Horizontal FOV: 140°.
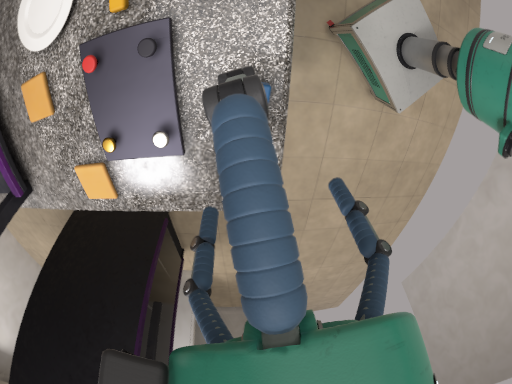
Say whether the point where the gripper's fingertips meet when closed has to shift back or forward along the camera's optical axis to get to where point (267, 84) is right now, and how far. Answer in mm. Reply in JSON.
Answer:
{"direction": "forward", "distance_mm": 86}

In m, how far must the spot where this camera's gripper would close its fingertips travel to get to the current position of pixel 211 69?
0.186

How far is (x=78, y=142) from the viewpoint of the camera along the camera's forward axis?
29.7 centimetres

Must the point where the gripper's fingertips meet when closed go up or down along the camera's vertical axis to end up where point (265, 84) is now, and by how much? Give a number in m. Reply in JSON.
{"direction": "up", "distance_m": 0.125}

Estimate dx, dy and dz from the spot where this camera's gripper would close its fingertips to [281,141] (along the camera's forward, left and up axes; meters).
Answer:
(0.166, -0.035, 0.063)

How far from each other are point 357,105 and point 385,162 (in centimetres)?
60.1

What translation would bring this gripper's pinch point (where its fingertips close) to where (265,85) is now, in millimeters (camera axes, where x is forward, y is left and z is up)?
(83, -6, 123)

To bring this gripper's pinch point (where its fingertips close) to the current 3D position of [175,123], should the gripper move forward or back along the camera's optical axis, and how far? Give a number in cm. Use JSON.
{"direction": "forward", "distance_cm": 11.6}

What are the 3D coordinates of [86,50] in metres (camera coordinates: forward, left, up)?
(0.188, 0.256, 0.214)

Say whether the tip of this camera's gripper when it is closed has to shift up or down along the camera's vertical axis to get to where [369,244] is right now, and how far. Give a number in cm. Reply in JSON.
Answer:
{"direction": "down", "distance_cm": 5.8}

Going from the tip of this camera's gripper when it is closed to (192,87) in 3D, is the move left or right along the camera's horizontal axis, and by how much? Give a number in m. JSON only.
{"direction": "left", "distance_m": 0.100}

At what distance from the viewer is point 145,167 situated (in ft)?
1.151

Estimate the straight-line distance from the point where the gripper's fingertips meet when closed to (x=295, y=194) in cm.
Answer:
150.6

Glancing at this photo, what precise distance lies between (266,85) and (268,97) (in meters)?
0.017

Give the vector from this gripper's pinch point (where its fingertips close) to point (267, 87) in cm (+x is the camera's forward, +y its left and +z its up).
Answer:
(8.4, -0.8, 12.0)

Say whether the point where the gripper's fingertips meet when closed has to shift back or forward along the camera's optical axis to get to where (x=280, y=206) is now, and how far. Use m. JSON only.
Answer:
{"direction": "back", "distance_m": 0.129}

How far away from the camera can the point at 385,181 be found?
1.622 metres

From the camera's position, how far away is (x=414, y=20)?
55.5cm

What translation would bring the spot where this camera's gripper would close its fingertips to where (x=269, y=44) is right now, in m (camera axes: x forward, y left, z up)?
(0.063, -0.011, 0.182)
